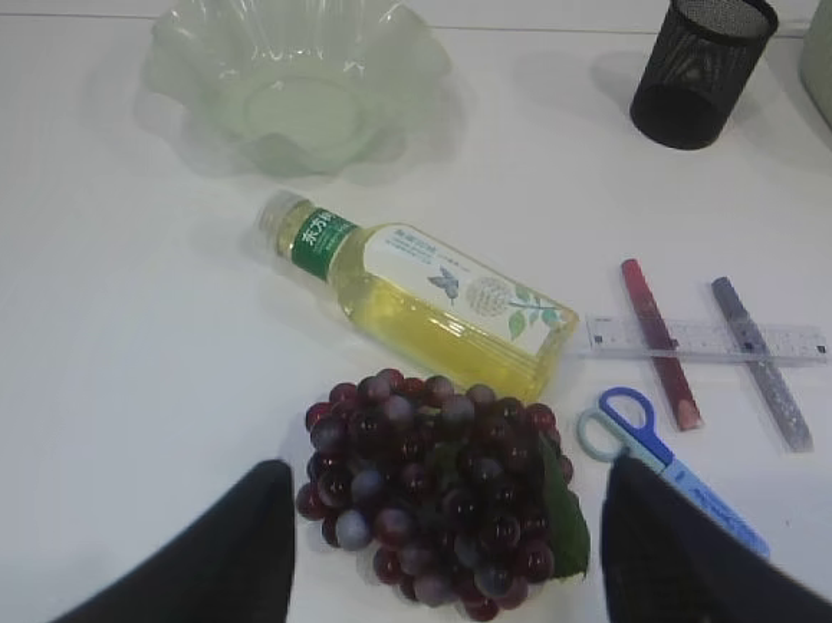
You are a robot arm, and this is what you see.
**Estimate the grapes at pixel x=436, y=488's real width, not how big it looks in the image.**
14.0 cm

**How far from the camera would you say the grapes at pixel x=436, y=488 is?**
34.4 cm

